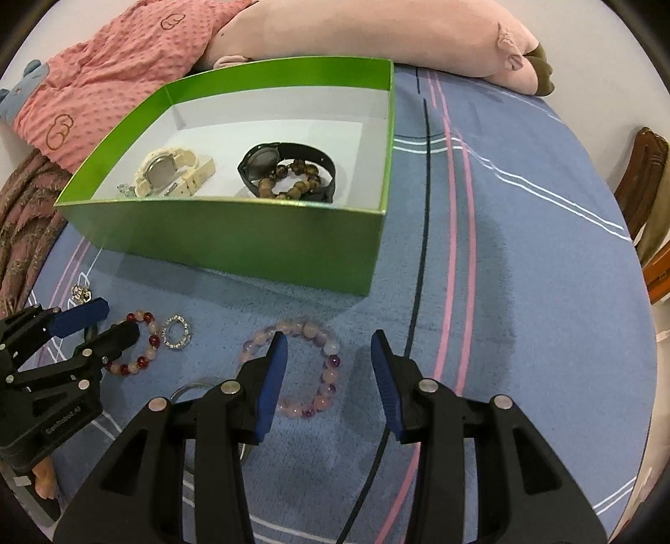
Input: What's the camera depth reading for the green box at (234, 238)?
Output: 120 millimetres
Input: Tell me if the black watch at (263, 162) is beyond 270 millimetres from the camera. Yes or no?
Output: no
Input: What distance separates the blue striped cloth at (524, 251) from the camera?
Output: 159 millimetres
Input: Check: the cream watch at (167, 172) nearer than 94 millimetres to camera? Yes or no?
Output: no
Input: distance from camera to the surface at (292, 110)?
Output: 240 millimetres
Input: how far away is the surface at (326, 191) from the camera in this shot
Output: 164 millimetres
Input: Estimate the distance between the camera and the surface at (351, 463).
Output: 107 millimetres
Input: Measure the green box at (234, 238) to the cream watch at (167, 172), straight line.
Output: 156 millimetres
